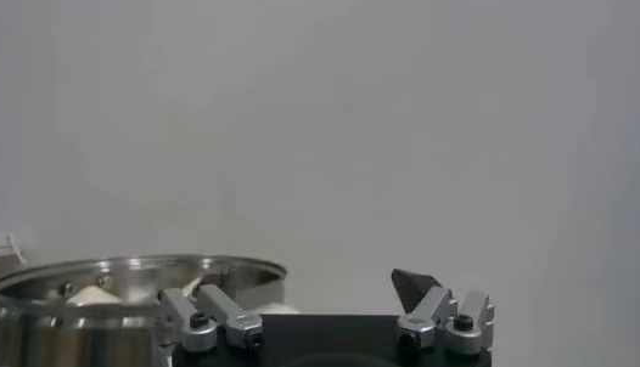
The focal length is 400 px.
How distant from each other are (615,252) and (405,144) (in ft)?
1.031

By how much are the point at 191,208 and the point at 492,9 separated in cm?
60.1

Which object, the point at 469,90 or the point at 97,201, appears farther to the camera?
the point at 97,201

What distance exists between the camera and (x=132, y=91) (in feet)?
2.620

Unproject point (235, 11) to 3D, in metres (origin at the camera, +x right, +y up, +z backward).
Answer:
(-0.159, 0.322, -0.736)

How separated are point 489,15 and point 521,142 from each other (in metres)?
0.198

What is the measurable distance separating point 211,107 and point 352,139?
280 mm

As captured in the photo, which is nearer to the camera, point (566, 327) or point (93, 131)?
point (566, 327)

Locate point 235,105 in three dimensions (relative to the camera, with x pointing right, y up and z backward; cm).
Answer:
(-15.7, 14.5, -72.9)

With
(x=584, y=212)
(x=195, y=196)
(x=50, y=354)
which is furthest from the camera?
(x=195, y=196)

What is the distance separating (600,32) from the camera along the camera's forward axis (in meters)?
0.566

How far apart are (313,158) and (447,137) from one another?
0.709 feet

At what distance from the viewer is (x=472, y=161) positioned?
0.606m

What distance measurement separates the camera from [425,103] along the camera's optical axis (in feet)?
2.080

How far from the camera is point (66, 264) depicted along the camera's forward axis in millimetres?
477

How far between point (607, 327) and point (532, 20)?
1.439 ft

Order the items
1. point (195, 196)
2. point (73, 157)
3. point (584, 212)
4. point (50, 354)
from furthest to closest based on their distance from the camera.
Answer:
point (73, 157) → point (195, 196) → point (584, 212) → point (50, 354)

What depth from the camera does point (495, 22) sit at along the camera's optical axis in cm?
60.4

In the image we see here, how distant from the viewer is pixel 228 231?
71.5cm

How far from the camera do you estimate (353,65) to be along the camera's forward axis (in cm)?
67.3

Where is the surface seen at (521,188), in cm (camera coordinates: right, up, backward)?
(28.8, -0.8, -58.6)

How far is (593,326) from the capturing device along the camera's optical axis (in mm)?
555

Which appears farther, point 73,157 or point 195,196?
point 73,157
